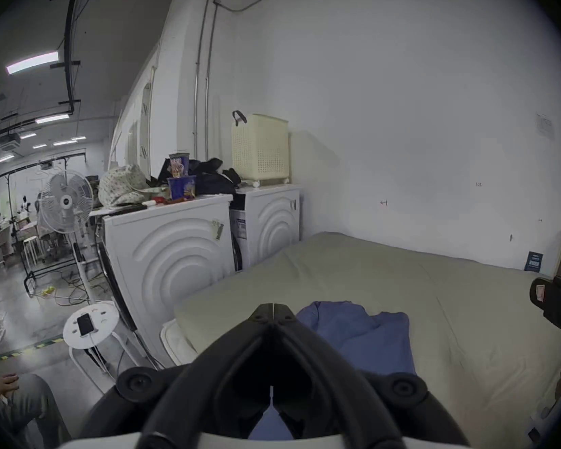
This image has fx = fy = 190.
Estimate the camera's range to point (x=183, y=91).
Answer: 130.4cm.
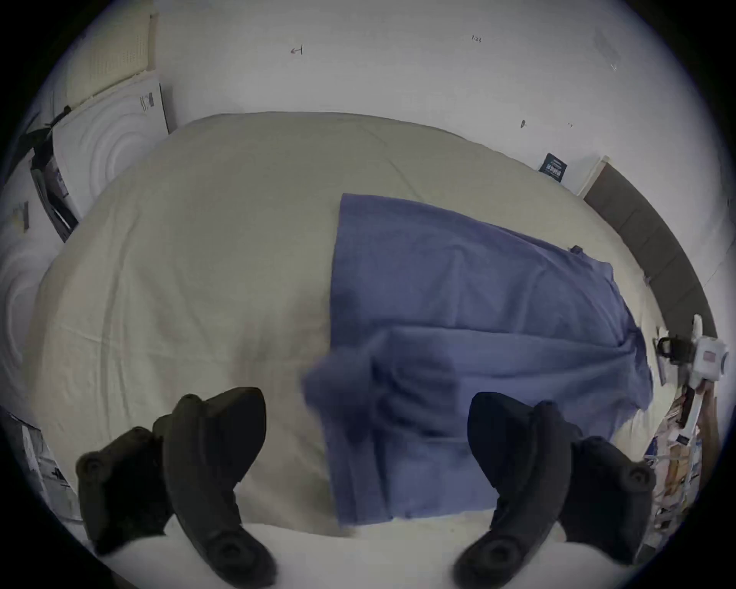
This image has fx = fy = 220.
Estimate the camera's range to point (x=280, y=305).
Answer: 16.6cm.
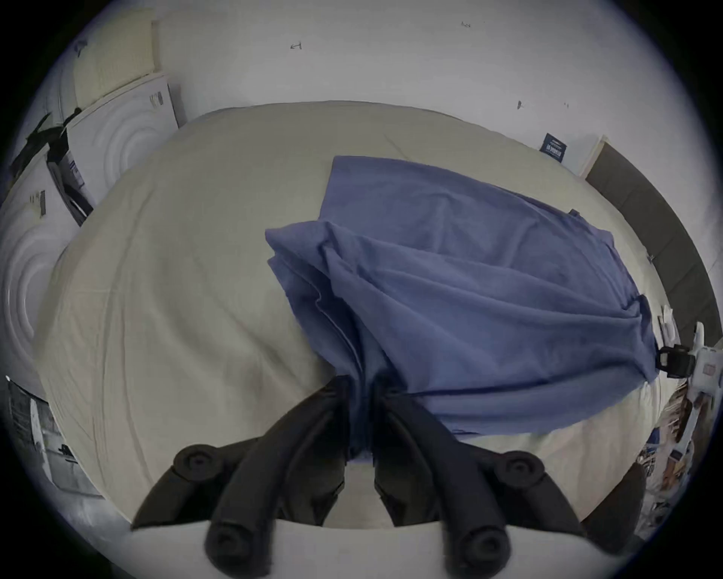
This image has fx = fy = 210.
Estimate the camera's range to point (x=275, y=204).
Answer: 20.1cm.
